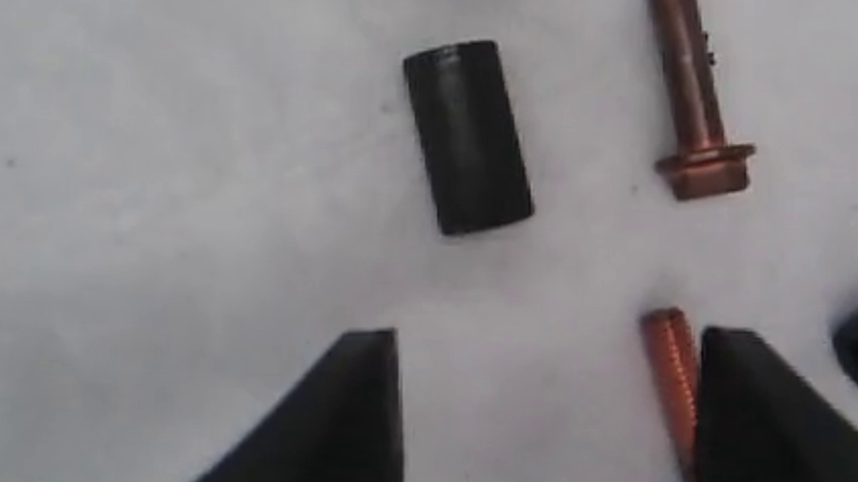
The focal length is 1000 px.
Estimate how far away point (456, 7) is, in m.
0.18
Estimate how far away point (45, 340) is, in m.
0.15
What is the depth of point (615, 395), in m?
0.19
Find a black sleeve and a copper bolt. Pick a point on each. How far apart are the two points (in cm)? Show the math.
Black sleeve: at (468, 137), depth ~ 17.0 cm
Copper bolt: at (690, 29), depth ~ 19.4 cm
Difference across the image ~ 4.6 cm
Depth difference = 19.4 - 17.0 = 2.4 cm
Total distance = sqrt(difference across the image**2 + depth difference**2) = sqrt(4.6**2 + 2.4**2) = 5.2 cm
